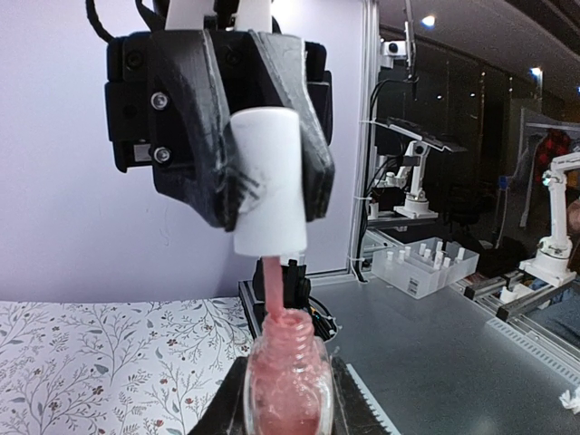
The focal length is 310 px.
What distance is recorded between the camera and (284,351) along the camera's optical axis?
68mm

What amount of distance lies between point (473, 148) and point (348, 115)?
346.3 centimetres

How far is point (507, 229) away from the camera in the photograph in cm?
129.7

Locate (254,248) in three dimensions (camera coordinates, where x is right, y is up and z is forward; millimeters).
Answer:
(-7, -7, 64)

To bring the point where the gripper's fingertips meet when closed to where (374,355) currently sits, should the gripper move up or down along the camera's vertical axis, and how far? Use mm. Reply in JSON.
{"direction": "down", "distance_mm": 187}

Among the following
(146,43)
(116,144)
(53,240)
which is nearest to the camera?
(146,43)

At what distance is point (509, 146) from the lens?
11.001ft

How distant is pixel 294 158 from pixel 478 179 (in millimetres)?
4163

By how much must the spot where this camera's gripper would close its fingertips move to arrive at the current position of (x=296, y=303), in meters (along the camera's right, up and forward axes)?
(0.014, -0.085, 0.362)

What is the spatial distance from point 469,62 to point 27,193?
4.158m

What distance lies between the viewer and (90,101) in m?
0.515

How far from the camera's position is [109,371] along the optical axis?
0.387 meters

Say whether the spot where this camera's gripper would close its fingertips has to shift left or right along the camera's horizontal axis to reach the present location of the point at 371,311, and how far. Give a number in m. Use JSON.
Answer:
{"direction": "right", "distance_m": 0.174}

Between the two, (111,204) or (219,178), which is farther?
(111,204)

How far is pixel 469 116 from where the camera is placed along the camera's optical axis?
10.536 ft

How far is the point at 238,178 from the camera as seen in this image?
61 mm

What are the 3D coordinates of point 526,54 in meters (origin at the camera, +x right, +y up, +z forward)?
(2.946, 1.945, 2.650)

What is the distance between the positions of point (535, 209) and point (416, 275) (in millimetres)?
996

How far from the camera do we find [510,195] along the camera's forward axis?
1299 mm

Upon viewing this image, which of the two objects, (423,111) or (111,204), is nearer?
(111,204)

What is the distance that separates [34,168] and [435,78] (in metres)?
3.647

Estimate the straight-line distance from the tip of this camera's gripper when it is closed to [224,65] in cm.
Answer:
11.0

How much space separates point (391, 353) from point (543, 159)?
1.261 m

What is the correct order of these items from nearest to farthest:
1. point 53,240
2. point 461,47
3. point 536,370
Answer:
point 536,370 < point 53,240 < point 461,47

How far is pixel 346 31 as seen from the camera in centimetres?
62.9

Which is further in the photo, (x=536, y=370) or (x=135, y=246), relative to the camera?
(x=135, y=246)

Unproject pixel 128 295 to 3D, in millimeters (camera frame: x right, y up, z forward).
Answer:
(-366, -191, 632)
